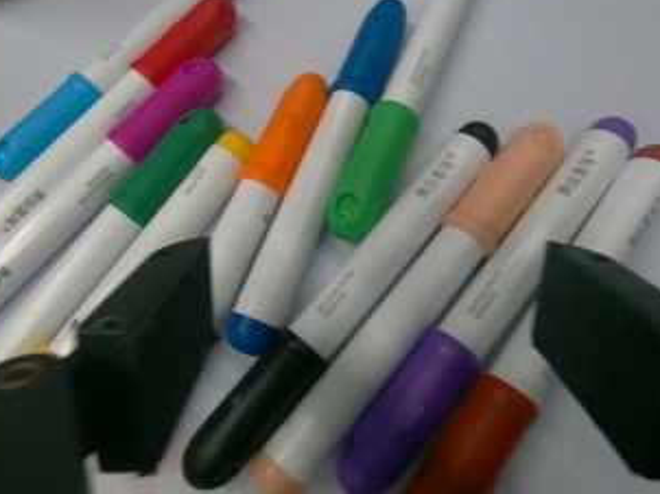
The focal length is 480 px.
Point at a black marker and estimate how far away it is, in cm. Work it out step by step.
Position in the image: (248, 418)
Edge pixels: (322, 290), (359, 321)
Size in pixels = √((359 - 322)² + (321 - 290)²) = 48 px
Real size ≈ 1.3 cm
Depth = focal length · real size / size in pixels = 480 · 1.3 / 48 = 13.0 cm
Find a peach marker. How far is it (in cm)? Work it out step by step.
Position in the image: (503, 182)
Edge pixels: (387, 295), (425, 324)
Size in pixels = √((425 - 387)² + (324 - 295)²) = 48 px
Real size ≈ 1.3 cm
Depth = focal length · real size / size in pixels = 480 · 1.3 / 48 = 13.0 cm
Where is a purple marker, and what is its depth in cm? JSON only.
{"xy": [411, 407], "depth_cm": 12.1}
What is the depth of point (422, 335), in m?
0.131
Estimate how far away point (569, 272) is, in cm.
8.5
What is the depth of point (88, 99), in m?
0.177
